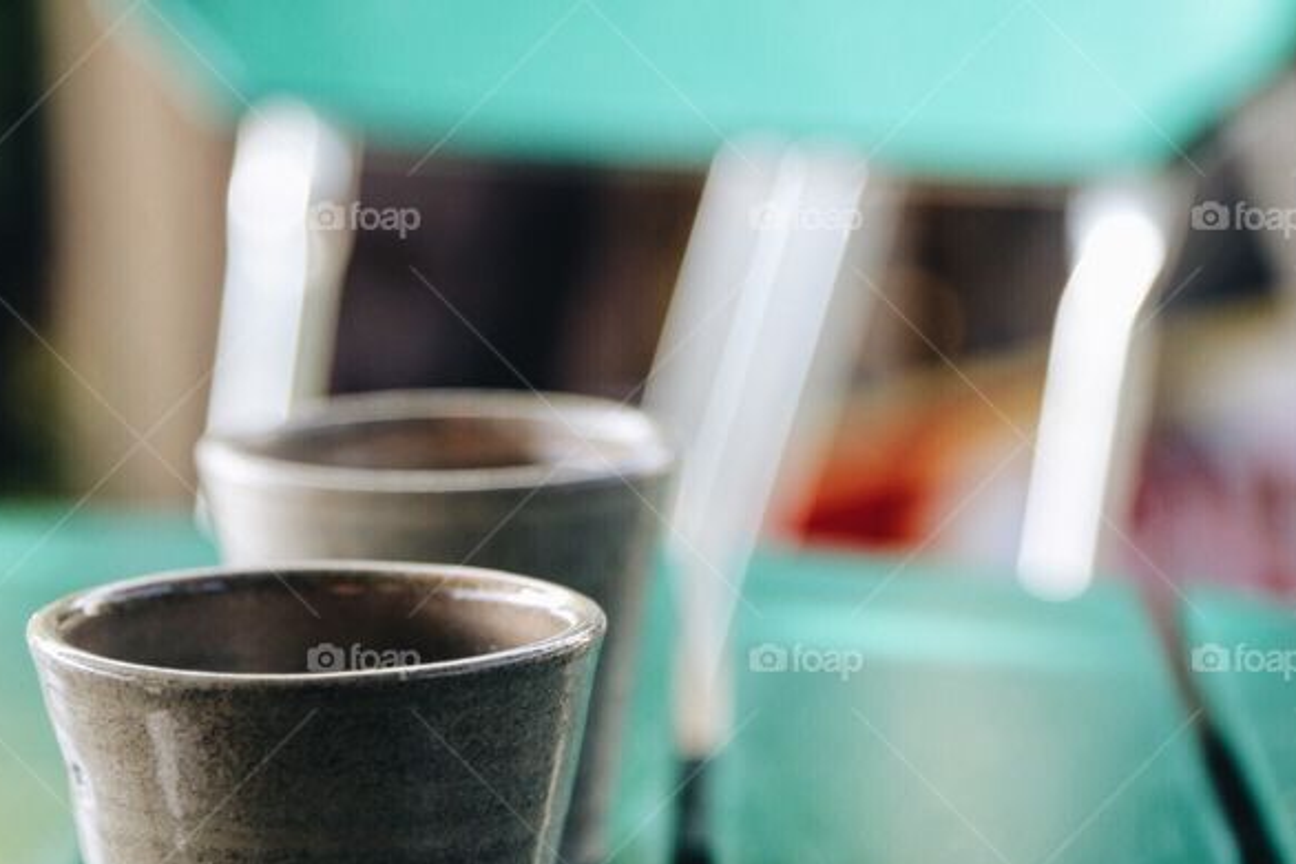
| straight-line distance the cup rim at [332, 569] to the gray ceramic cup at [319, 843] | 3 in |
| the cup rim at [332, 569] major axis length | 3 in |
| the gray ceramic cup at [319, 843] range from camera | 22 in |
